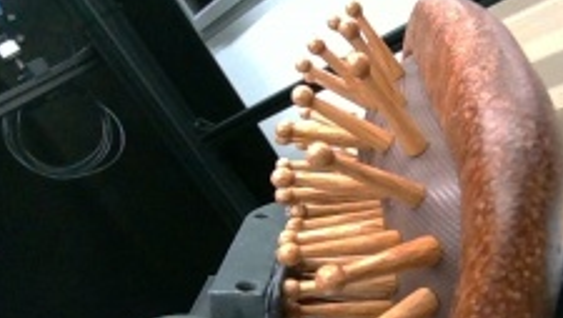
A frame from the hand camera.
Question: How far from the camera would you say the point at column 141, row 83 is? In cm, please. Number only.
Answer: 142.5

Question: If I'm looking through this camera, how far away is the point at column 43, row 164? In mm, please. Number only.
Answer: 1369

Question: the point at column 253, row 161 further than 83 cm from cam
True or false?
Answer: True

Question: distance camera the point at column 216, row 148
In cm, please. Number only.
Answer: 150.2

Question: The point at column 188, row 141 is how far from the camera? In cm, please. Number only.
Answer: 146.2

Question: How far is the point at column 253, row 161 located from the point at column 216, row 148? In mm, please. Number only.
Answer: 104

